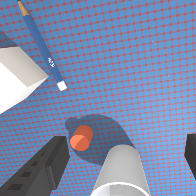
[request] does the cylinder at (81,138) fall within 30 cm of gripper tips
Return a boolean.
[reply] True
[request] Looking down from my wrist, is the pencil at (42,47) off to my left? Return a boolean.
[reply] True
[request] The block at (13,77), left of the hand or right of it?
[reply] Left.
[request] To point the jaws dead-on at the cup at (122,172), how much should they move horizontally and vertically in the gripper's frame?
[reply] Left: 0.4 cm and down: 10.3 cm.
